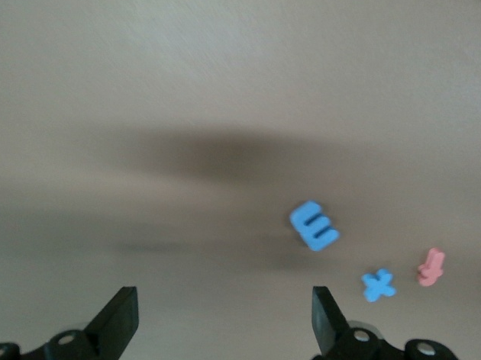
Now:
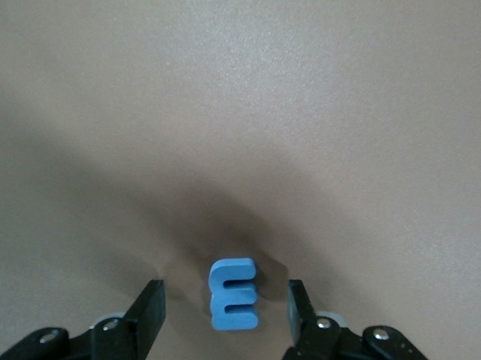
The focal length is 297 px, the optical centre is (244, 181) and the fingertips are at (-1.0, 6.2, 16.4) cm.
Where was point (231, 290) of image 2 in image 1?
[311, 225]
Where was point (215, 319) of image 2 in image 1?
[311, 245]
